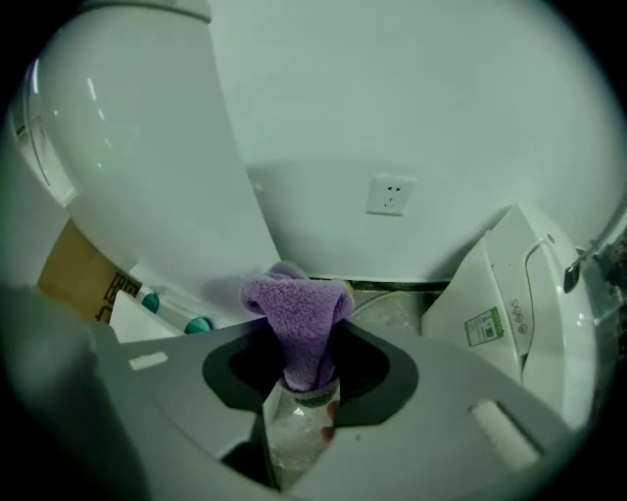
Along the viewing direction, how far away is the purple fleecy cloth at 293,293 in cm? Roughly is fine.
8 centimeters
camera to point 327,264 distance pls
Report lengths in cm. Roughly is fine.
48 centimeters
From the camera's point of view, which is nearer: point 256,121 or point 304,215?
Point 256,121
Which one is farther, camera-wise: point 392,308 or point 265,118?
Point 392,308
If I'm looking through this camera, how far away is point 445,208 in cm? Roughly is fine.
26 centimeters
